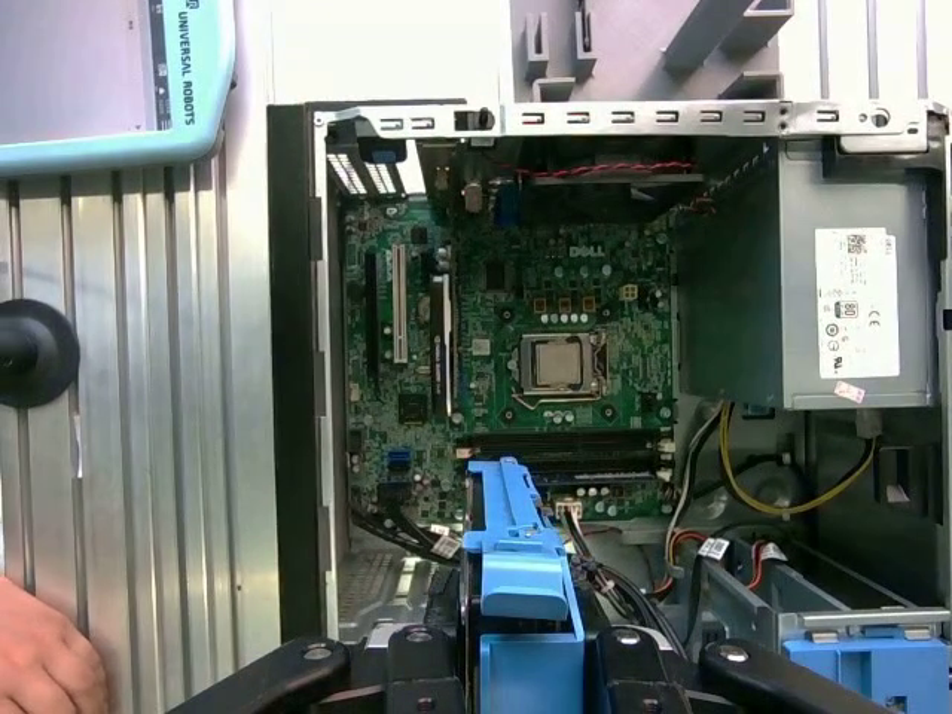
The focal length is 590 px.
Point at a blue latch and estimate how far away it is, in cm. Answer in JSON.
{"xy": [524, 554], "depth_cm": 13.8}
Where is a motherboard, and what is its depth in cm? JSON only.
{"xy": [516, 341], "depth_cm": 43.9}
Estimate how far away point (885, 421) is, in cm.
36.0
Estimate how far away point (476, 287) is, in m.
0.439
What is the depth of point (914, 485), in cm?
30.5
